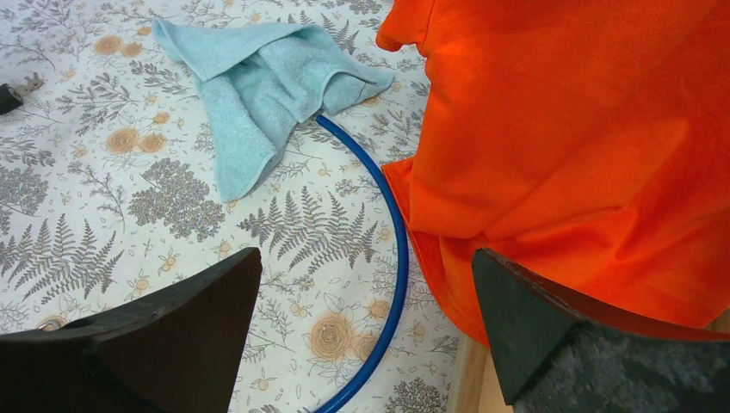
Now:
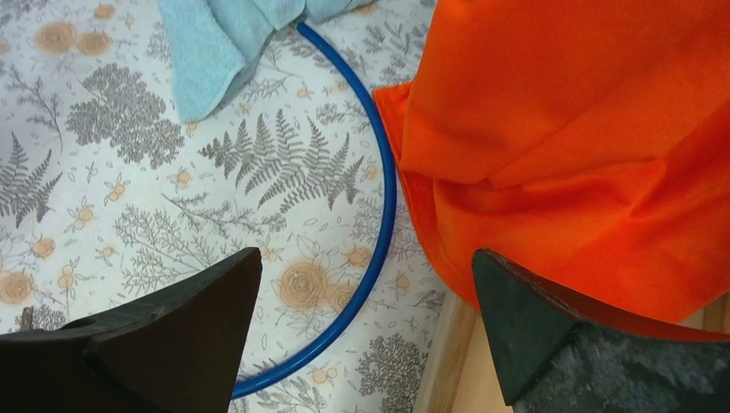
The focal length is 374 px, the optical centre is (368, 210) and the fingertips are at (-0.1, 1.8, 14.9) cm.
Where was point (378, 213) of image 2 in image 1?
[393, 270]
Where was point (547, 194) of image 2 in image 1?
[539, 243]
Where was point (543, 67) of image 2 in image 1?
[512, 143]
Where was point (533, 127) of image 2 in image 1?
[513, 188]
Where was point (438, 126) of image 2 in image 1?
[437, 192]
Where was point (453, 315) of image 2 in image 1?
[466, 354]
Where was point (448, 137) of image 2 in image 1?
[446, 200]
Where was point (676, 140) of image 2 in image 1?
[635, 191]
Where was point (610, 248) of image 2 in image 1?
[603, 286]
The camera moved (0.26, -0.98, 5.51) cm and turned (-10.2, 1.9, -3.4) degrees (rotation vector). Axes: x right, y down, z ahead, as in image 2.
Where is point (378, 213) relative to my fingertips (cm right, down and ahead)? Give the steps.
Match in image 1: (393, 270)
Lens distortion: small
With the camera's turn undone = (393, 270) rotated by (10.2, -1.9, 3.4) degrees = (379, 204)
Parallax in y = 204 - 213 = -9 px, too small to triangulate
Estimated depth ≈ 34.7 cm
Right of the camera = (x - centre x) · depth / focal length = (378 - 368) · 34.7 / 374 = 0.9 cm
Down from the camera = (y - centre y) · depth / focal length = (213 - 210) · 34.7 / 374 = 0.3 cm
Offset = (right, down, depth) - fingertips = (0.9, 0.3, 34.7) - (-0.1, 1.8, 14.9) = (1.0, -1.5, 19.8) cm
Between the fingers? no
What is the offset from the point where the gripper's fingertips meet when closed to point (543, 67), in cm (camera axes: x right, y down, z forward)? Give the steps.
Match in image 1: (512, 143)
Lens distortion: small
With the camera's turn undone = (512, 143) rotated by (10.2, -1.9, 3.4) degrees = (510, 81)
Parallax in x = 510 - 543 = -33 px
Pixels from centre = 510 - 368 = 142 px
Depth = (focal length · move right - pixels from centre · move ahead) / parallax = (374 · 0.26 - 142 · 5.51) / (-33) = (97.24 - 782.42) / (-33) = -685.18 / (-33) = 20.8 cm
Right of the camera ≈ 9.9 cm
Down from the camera ≈ -8.1 cm
Offset = (right, down, depth) - fingertips = (9.9, -8.1, 20.8) - (-0.1, 1.8, 14.9) = (10.0, -9.9, 5.9) cm
Between the fingers? no
